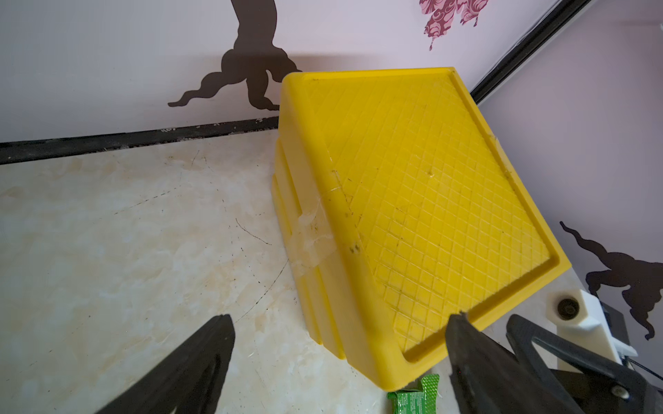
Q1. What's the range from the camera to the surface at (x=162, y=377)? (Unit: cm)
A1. Estimated at 6.3 centimeters.

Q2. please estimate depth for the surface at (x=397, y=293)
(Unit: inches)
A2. Approximately 5.5 inches.

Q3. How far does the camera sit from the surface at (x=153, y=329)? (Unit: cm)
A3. Around 26.9 centimeters.

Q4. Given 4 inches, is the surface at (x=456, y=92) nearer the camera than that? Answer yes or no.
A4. no

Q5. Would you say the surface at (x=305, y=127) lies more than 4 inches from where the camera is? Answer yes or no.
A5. yes

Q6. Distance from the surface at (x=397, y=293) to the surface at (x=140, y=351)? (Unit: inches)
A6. My estimate is 11.9 inches.

